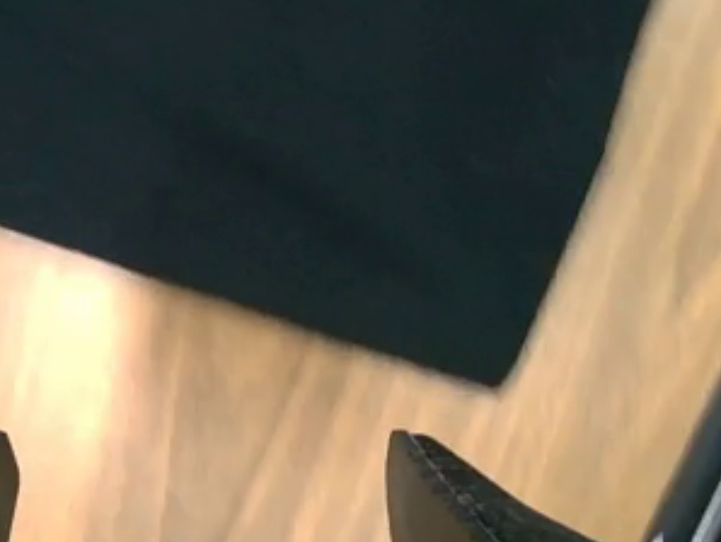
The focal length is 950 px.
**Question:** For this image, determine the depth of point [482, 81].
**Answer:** 21.8 centimetres or so.

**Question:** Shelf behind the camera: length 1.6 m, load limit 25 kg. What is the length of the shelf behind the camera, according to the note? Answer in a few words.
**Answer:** 1.6 m

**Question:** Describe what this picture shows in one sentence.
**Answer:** A dark piece of cloth lies on a light wood-grained surface, with parts of a gripper showing at the bottom edge.

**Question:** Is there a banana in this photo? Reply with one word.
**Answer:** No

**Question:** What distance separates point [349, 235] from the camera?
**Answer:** 22.2 centimetres, roughly.

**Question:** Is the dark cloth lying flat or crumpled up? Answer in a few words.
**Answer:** Lying mostly flat

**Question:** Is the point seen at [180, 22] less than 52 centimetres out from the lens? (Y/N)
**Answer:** Y.

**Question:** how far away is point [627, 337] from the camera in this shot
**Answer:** I'd say 23.1 centimetres.

